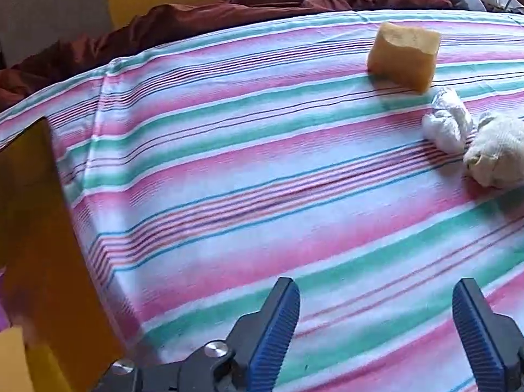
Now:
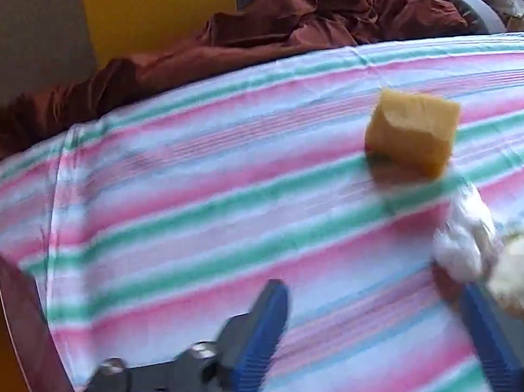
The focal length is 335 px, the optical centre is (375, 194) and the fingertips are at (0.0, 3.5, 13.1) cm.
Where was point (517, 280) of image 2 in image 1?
[489, 142]
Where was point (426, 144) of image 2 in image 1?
[416, 60]
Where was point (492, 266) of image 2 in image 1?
[470, 143]
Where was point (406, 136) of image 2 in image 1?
[401, 52]
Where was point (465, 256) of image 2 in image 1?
[448, 128]
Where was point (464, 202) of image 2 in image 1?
[445, 95]
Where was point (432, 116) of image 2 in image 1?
[420, 39]
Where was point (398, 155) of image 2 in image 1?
[394, 72]
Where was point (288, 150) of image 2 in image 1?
[308, 68]
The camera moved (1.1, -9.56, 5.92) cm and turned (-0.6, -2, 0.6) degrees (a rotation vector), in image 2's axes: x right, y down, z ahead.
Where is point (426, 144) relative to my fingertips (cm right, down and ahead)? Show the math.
Match in image 1: (416, 60)
Lens distortion: too large to triangulate
Depth by eye ≈ 23.4 cm
Right of the camera = (x - centre x) · depth / focal length = (426 - 375) · 23.4 / 335 = 3.6 cm
Down from the camera = (y - centre y) · depth / focal length = (144 - 194) · 23.4 / 335 = -3.5 cm
Offset = (right, down, depth) - fingertips = (3.6, -3.5, 23.4) - (0.0, 3.5, 13.1) = (3.6, -7.0, 10.3) cm
Between the fingers? no
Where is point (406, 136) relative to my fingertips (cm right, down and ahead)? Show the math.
Match in image 1: (401, 52)
Lens distortion: too large to triangulate
Depth by eye ≈ 23.4 cm
Right of the camera = (x - centre x) · depth / focal length = (406 - 375) · 23.4 / 335 = 2.2 cm
Down from the camera = (y - centre y) · depth / focal length = (136 - 194) · 23.4 / 335 = -4.1 cm
Offset = (right, down, depth) - fingertips = (2.2, -4.1, 23.4) - (0.0, 3.5, 13.1) = (2.2, -7.6, 10.3) cm
Between the fingers? no
